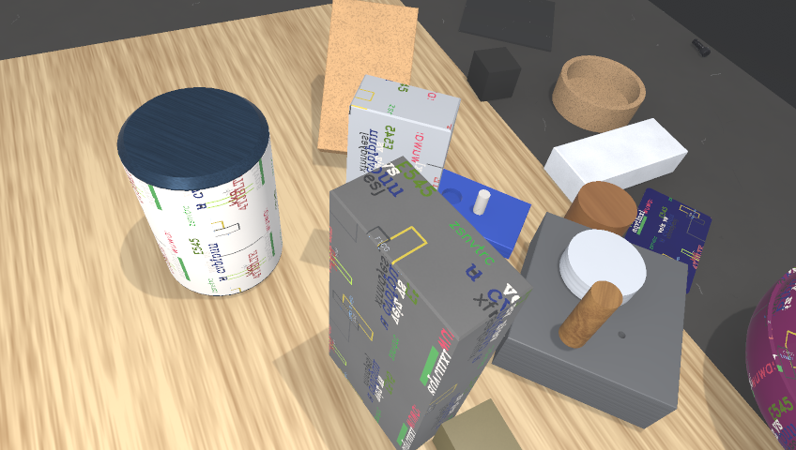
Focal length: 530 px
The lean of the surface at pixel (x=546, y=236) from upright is 90 deg.
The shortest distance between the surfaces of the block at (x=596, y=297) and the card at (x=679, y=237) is 0.01 meters.
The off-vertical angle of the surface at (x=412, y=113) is 90 deg.
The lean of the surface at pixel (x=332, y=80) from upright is 51 deg.
